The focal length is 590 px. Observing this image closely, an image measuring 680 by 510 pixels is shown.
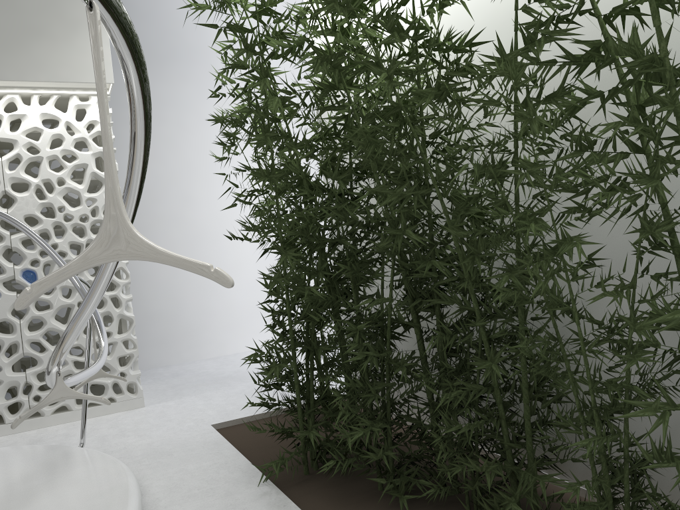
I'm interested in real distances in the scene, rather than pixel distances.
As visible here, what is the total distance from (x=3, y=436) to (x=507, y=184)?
4.88 m

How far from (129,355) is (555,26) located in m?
5.06

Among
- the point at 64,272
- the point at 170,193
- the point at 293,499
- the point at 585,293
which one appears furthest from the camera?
the point at 170,193

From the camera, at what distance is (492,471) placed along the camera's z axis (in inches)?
108

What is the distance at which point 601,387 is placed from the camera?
229cm

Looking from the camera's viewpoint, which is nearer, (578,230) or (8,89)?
(578,230)

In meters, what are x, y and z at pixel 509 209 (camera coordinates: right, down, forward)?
(0.69, -0.19, 2.40)

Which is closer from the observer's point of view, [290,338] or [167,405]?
[290,338]

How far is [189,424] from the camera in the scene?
5049mm

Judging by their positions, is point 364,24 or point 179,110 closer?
point 364,24

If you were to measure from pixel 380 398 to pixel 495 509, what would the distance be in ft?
2.80

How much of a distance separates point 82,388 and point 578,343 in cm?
487

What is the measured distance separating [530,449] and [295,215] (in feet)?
5.93

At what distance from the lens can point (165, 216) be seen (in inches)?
324

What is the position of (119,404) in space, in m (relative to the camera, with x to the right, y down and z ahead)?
(-2.16, 1.46, 5.76)

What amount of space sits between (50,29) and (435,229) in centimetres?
413

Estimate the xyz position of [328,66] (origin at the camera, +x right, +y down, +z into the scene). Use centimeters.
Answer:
(-6, -91, 283)

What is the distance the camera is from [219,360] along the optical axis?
26.6ft

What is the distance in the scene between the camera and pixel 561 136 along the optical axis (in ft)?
7.96

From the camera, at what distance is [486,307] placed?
2764 mm

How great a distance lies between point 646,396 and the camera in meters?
2.13

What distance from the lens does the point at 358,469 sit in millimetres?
3428

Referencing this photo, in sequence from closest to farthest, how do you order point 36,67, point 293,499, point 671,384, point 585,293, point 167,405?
point 671,384, point 585,293, point 293,499, point 36,67, point 167,405
